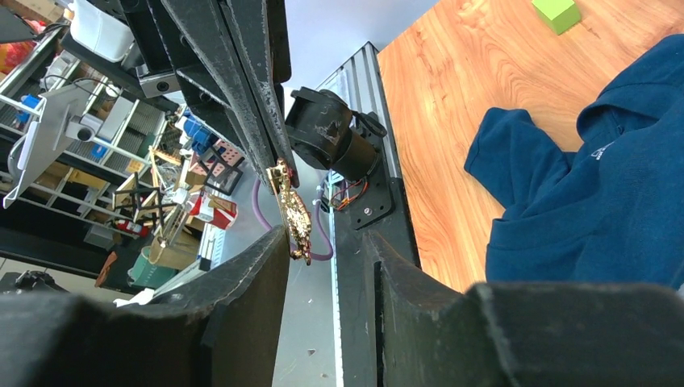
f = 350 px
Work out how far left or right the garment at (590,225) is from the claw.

16.4 cm to the right

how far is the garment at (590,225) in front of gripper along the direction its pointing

4.0 cm

